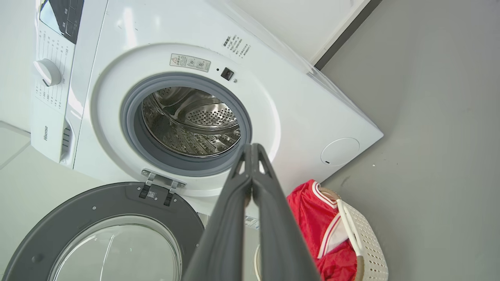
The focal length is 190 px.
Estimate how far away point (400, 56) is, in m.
0.633
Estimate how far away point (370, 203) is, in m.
0.524
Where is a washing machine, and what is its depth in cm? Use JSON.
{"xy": [191, 76], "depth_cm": 42.8}
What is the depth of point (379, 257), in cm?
39.4
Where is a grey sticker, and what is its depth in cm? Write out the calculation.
Pixel: (183, 61)
Edges: (170, 59), (209, 66)
Size in pixels = √((209 − 170)² + (66 − 59)²) = 40 px
Physical size ≈ 8.1 cm
Distance from the camera = focal length × physical size / size in pixels = 190 × 8.1 / 40 = 38.5 cm
